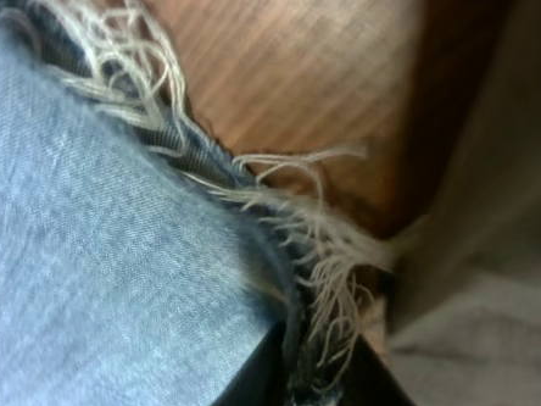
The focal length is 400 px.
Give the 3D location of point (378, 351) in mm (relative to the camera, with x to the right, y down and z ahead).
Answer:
(26, 36, 94)

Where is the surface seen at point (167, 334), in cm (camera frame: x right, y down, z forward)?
(-2.9, 3.8, 11.7)

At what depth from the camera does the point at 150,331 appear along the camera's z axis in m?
0.119

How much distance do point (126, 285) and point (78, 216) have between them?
0.023m

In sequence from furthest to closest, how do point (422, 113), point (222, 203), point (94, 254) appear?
point (94, 254), point (222, 203), point (422, 113)

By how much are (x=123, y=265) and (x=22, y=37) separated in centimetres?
5.5

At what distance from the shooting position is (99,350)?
13.5 cm

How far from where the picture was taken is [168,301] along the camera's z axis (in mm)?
108

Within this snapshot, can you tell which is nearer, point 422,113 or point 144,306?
point 422,113

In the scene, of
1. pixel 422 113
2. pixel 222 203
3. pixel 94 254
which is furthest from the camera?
pixel 94 254

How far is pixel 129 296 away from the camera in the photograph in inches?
4.45

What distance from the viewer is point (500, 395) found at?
0.299 ft

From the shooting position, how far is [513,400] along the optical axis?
9.1cm

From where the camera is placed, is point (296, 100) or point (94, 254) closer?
point (296, 100)

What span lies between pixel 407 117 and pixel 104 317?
0.104 metres

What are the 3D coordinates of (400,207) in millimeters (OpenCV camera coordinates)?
(25, 1, 75)

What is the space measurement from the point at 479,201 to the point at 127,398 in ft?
0.447

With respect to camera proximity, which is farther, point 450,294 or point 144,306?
point 144,306

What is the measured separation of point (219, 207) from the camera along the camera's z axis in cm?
8.5

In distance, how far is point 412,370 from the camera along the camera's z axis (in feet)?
0.307

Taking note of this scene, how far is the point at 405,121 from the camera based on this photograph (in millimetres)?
66

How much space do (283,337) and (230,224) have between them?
0.026m

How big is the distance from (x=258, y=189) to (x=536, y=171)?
0.051 m
